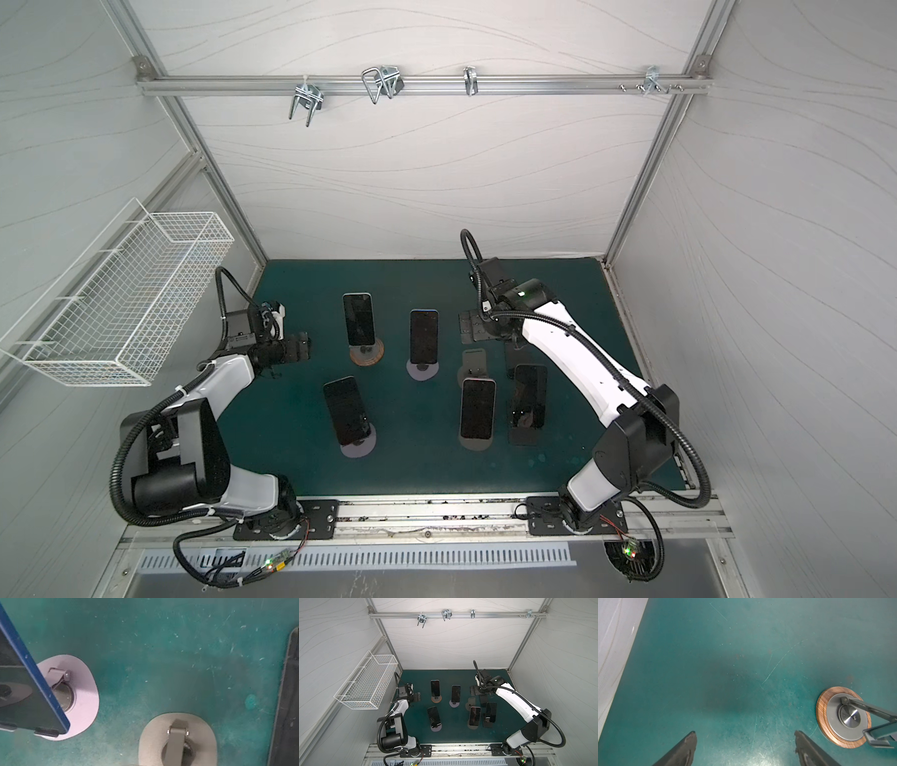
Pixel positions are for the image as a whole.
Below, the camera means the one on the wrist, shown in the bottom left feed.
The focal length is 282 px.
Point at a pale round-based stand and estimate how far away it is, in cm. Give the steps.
Location: (78, 701)
Opposite edges: (67, 654), (70, 737)
Size in the image = √((70 − 67)² + (737 − 654)²) = 83 px
Physical size ≈ 8.4 cm
Distance from the camera = focal length × physical size ÷ size in the image = 282 × 8.4 ÷ 83 = 28.5 cm
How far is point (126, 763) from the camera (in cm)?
29.8
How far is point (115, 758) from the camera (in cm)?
29.9
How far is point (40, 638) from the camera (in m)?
0.31
